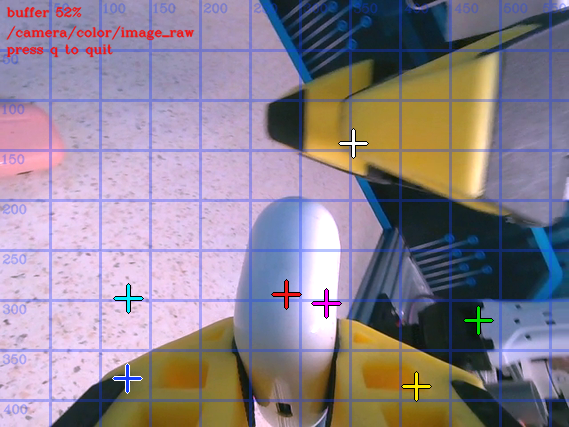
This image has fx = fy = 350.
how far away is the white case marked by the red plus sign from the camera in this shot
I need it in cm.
6.4 centimetres

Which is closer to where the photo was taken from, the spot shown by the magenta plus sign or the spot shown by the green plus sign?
the spot shown by the magenta plus sign

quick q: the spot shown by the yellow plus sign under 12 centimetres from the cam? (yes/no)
yes

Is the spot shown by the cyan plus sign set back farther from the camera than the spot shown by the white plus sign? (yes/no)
yes

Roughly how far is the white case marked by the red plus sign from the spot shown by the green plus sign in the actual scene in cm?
41.7 centimetres

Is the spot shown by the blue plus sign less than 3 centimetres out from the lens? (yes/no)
no

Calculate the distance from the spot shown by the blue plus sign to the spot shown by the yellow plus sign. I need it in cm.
5.3 centimetres

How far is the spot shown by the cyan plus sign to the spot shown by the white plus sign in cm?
21.8 centimetres

